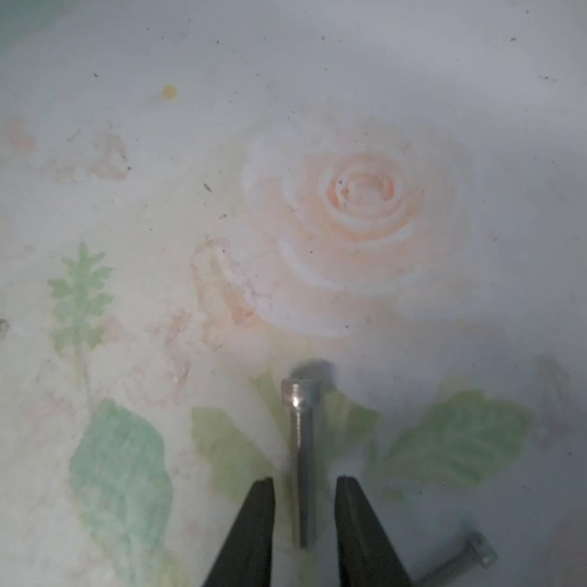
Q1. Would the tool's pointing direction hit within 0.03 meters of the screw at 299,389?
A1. Yep.

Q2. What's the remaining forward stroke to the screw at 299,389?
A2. 1.0 inches.

